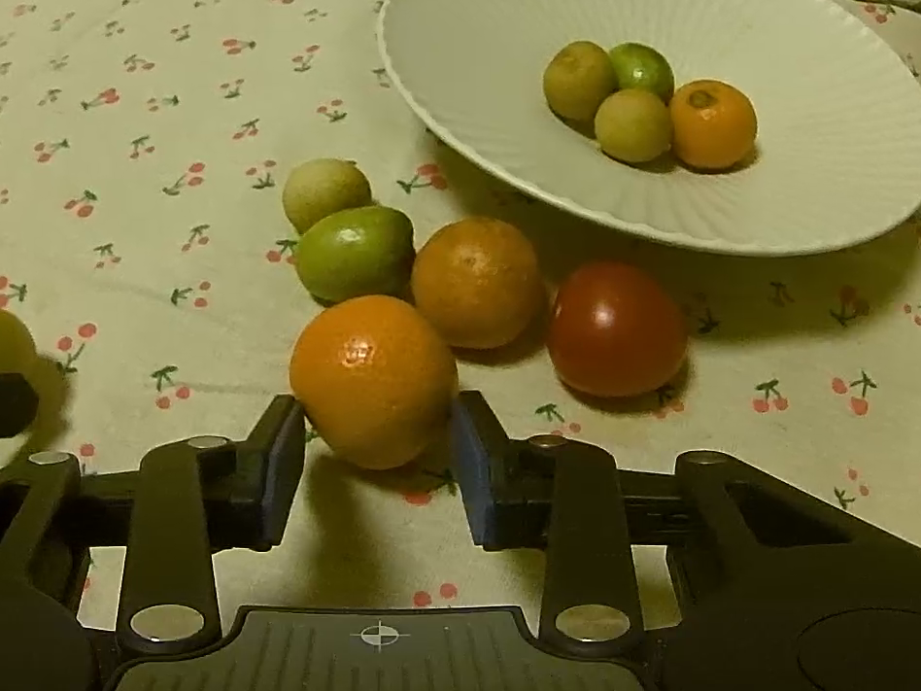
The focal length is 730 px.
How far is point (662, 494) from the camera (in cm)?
8.9
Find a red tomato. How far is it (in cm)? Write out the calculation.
Pixel: (617, 328)
Endpoints: (617, 262), (617, 400)
Size in the image = 400 - 262 = 138 px
Real size ~ 3.6 cm
Depth = focal length * real size / size in the image = 730 * 3.6 / 138 = 19.0 cm
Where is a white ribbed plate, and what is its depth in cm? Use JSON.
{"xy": [819, 32], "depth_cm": 26.2}
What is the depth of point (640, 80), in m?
0.244
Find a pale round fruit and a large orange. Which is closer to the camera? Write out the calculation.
Pale round fruit: pixel (325, 194), depth ~ 22.0 cm
Large orange: pixel (374, 379), depth ~ 15.6 cm
Compare the depths: 15.6 < 22.0
Closer to the camera: large orange
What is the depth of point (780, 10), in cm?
27.6
